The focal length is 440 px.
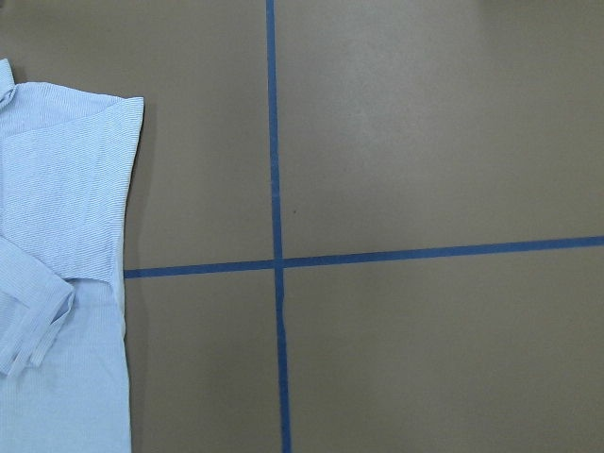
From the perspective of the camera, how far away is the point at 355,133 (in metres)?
0.495

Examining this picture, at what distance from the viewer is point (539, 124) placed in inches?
18.53

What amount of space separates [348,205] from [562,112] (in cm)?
25.0

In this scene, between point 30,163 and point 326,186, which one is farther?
point 30,163

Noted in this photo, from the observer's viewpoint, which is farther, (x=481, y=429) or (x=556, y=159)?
(x=556, y=159)

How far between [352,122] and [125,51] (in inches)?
12.13

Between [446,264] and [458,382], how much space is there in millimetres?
116

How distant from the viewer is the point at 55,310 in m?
0.480

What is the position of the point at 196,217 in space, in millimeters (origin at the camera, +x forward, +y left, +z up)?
(498, 122, 9)

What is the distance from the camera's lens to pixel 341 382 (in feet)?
1.448

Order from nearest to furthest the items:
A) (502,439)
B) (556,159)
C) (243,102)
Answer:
1. (502,439)
2. (556,159)
3. (243,102)

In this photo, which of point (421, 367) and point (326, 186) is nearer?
point (421, 367)

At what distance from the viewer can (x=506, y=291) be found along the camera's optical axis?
44.0 centimetres

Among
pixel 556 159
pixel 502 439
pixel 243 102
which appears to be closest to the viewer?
pixel 502 439

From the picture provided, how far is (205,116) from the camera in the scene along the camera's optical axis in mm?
524

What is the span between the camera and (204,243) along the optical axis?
491mm

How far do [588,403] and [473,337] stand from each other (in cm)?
11.8

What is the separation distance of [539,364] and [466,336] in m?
0.071

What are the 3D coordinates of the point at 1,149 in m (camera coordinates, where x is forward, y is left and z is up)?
(0.550, 0.382, 0.096)

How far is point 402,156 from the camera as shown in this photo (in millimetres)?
482

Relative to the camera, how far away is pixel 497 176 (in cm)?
46.5

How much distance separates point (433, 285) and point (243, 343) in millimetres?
207

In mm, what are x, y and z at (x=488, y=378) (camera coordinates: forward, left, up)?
(425, -181, -150)
